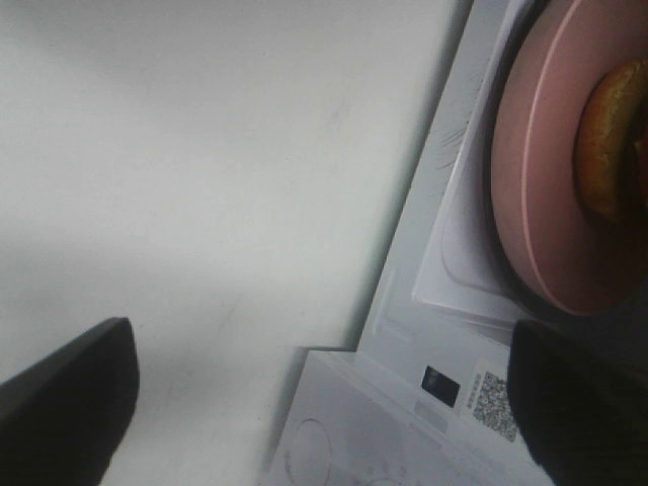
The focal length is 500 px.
Compute the up-down displacement of the round button located at x=309, y=456 from the gripper's pointing axis in the gripper frame. Report lengths in meters. 0.140 down
how far is the hand from the pink round plate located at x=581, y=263 at the finger tips
Report lengths in meters. Number only. 0.276
In the approach direction, what's the distance between the fingertips and the round button located at x=309, y=456? Report lengths in meters. Number only. 0.107
